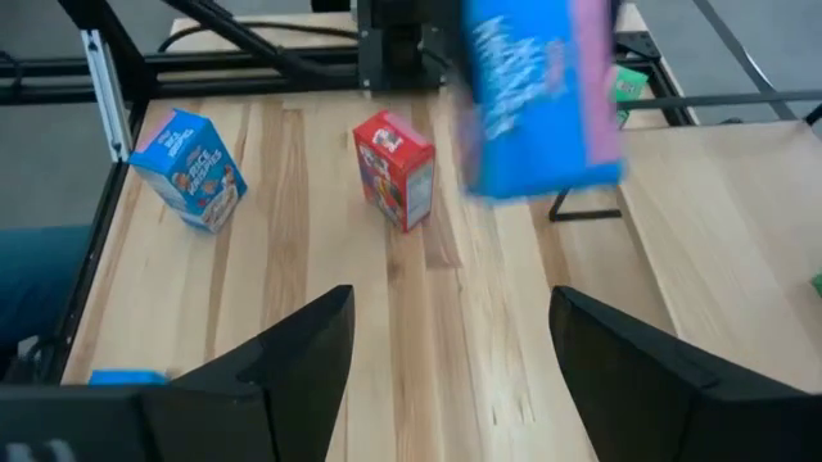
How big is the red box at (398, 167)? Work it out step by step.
Real span ≈ 12.9 cm
Opposite edges: (388, 112), (409, 227)
Apparent span = √((409 - 388)² + (227 - 112)²) = 117 px
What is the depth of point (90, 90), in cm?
57.6
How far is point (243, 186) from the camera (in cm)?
50.5
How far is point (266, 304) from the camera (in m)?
0.445
